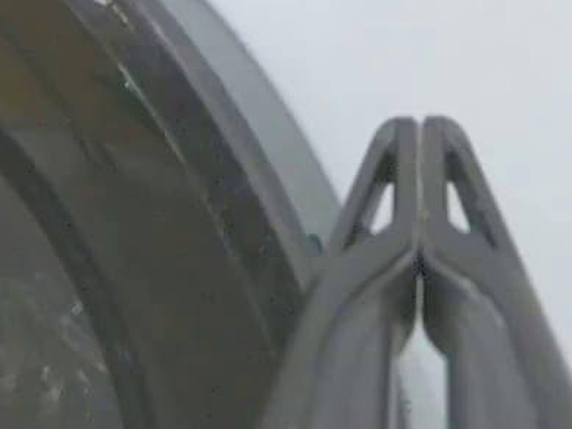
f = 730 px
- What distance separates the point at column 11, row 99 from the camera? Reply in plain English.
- The photo places the point at column 11, row 99 at a depth of 21 centimetres.
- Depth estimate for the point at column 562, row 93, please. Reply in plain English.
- The distance from the camera to the point at column 562, row 93 is 19 centimetres.
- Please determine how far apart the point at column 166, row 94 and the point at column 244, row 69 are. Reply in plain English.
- As the crow flies, the point at column 166, row 94 to the point at column 244, row 69 is 3 centimetres.
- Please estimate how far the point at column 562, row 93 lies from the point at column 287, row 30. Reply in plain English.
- The segment joining the point at column 562, row 93 and the point at column 287, row 30 has a length of 8 centimetres.
